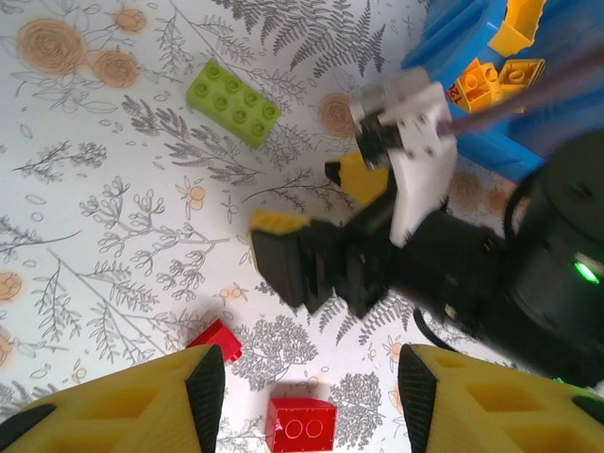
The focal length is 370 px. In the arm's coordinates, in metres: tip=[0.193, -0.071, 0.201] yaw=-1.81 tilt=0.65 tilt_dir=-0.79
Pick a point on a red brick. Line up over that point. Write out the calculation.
Red brick: pixel (300, 425)
Where the gripper would land: (215, 296)
Offset right in the picture ~ 0.058 m
Offset up in the picture ~ -0.093 m
Picture right, in the arm's axes = (cos(yaw), sin(yaw)) = (cos(-1.81), sin(-1.81)) = (-0.237, -0.972)
Picture up, in the arm's axes = (-sin(yaw), cos(yaw)) = (0.972, -0.237)
Move = offset right * picture right + offset up * picture up = 0.058 * (-0.237, -0.972) + (-0.093) * (0.972, -0.237) = (-0.104, -0.034) m
Target = tip + move = (0.193, -0.071) + (-0.104, -0.034) = (0.089, -0.105) m
Distance to move = sqrt((-0.104)**2 + (-0.034)**2) = 0.109 m
Lined up before moving (within 0.02 m)? 0.109 >= 0.02, so no
